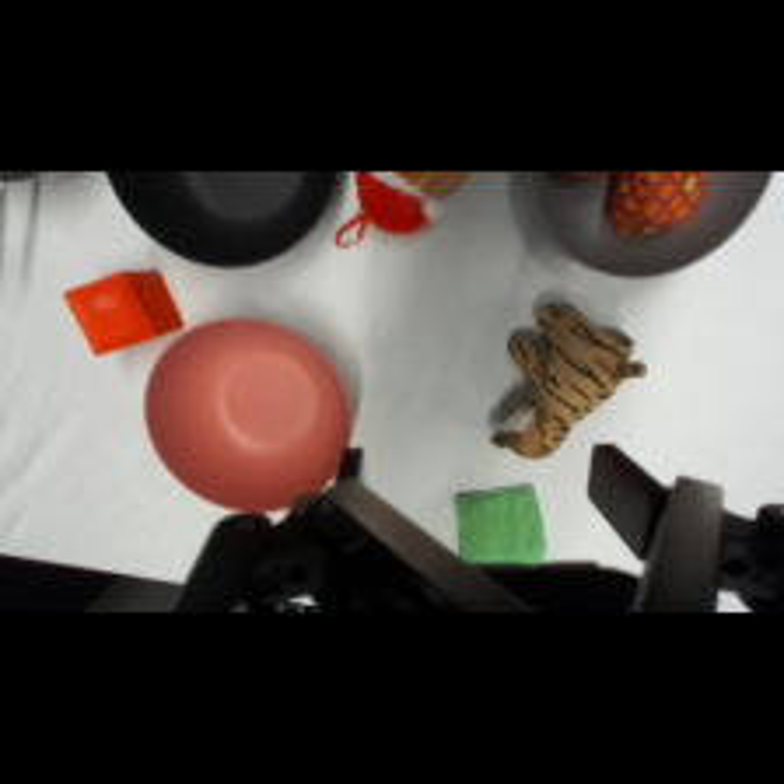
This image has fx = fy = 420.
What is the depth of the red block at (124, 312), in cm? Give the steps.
Actual size ≈ 5.6 cm
Edges: (110, 278), (138, 346)
Size in pixels = sqrt((138 - 110)^2 + (346 - 278)^2) = 74 px
Distance = focal length * actual size / size in pixels = 420 * 5.6 / 74 = 31.8 cm
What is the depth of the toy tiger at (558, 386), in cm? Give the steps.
Actual size ≈ 8.6 cm
Edges: (516, 337), (582, 414)
Size in pixels = sqrt((582 - 516)^2 + (414 - 337)^2) = 101 px
Distance = focal length * actual size / size in pixels = 420 * 8.6 / 101 = 35.8 cm
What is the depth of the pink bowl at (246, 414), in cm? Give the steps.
Actual size ≈ 17.0 cm
Edges: (205, 499), (289, 330)
Size in pixels = sqrt((289 - 205)^2 + (499 - 330)^2) = 189 px
Distance = focal length * actual size / size in pixels = 420 * 17.0 / 189 = 37.8 cm
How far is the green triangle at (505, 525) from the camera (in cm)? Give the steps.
Actual size ≈ 8.3 cm
Edges: (460, 525), (544, 525)
Size in pixels = 544 - 460 = 84 px
Distance = focal length * actual size / size in pixels = 420 * 8.3 / 84 = 41.5 cm
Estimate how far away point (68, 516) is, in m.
0.452
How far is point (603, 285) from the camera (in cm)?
38.0
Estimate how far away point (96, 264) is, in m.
0.383
